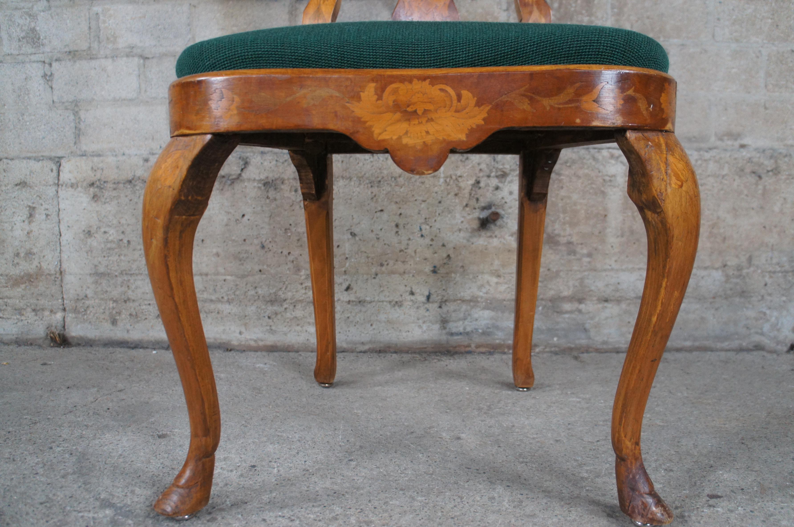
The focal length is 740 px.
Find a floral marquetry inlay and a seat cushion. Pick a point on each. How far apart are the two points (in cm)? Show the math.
Floral marquetry inlay: at (418, 113), depth ≈ 68.3 cm
Seat cushion: at (422, 45), depth ≈ 68.4 cm
Gap across the image ≈ 6.3 cm
Depth gap = 68.4 - 68.3 = 0.1 cm
Straight-line distance = √(gap across the image² + depth gap²) = √(6.3² + 0.1²) = 6.3 cm
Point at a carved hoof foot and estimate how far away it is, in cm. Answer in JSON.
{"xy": [187, 491], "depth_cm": 74.1}
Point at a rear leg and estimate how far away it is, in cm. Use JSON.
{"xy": [529, 257], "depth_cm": 111.3}
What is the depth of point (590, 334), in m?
1.41
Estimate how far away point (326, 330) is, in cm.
113.9
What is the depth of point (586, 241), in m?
1.39
